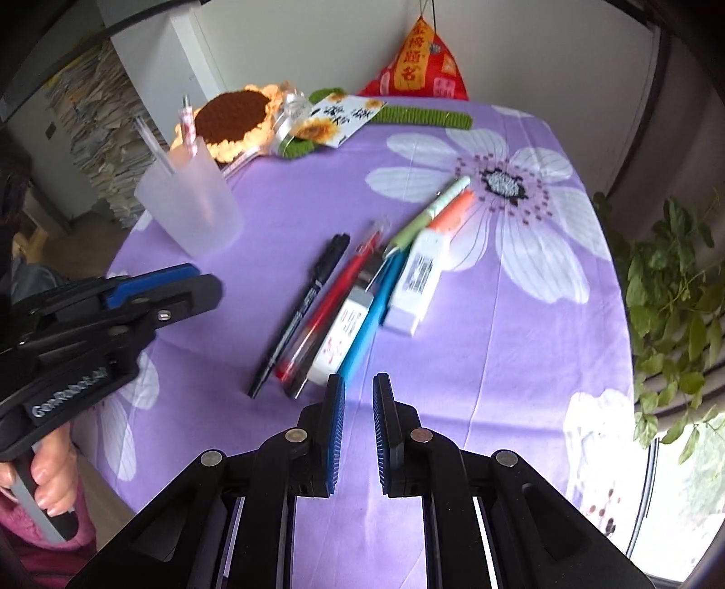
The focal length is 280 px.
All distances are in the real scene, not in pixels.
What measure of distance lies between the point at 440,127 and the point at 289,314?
0.293 metres

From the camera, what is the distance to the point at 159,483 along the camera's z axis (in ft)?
0.482

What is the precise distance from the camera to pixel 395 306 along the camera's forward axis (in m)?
0.173

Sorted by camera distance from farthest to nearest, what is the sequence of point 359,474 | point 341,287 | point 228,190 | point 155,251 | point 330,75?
point 330,75
point 155,251
point 228,190
point 341,287
point 359,474

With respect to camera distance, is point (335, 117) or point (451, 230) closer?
point (451, 230)

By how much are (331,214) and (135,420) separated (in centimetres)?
26.0

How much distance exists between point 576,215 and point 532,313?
13.6cm

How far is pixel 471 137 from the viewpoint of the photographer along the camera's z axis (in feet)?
0.884

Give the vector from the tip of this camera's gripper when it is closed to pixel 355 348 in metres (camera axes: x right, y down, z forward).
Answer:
(-0.004, -0.013, 0.041)

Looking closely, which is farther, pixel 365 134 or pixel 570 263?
pixel 365 134

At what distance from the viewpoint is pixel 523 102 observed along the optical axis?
0.417 metres

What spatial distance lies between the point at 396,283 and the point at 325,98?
30.1cm

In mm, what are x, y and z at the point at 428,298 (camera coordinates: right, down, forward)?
(43, -7, 172)

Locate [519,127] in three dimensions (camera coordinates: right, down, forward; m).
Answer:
(0.220, -0.251, 0.277)

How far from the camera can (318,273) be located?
0.199 metres

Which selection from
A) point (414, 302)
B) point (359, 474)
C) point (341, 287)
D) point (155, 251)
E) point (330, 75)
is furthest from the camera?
point (330, 75)

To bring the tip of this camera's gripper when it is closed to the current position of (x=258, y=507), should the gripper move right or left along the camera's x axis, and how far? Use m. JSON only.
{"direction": "left", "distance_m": 0.024}

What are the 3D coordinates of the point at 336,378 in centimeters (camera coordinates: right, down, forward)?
(-1.0, 2.9, 11.6)

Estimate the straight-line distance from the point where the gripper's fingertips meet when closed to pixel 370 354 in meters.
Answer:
0.047

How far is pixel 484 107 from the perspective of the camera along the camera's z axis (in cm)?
30.7

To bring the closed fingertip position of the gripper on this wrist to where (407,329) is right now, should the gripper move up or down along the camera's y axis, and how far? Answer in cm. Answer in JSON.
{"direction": "up", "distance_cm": 2.4}

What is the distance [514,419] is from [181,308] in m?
0.192

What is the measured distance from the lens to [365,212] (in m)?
0.233

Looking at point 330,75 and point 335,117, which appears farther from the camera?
point 330,75

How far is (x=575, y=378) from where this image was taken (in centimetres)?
14.4

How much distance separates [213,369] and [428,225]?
0.195m

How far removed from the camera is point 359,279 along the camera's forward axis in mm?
191
